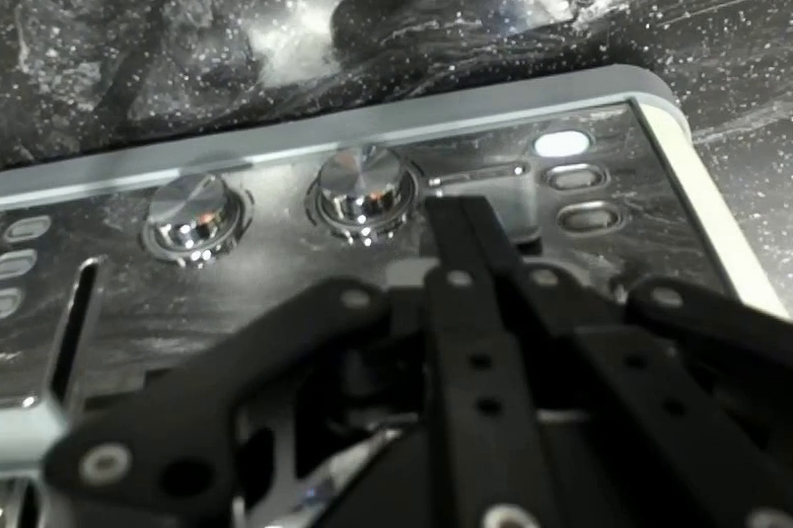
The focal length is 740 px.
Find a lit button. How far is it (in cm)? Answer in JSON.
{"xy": [563, 144], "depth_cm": 24.5}
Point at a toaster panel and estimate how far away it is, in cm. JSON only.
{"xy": [273, 245], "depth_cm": 23.7}
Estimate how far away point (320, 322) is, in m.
0.113
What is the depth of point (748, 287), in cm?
20.0
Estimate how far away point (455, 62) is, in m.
0.270
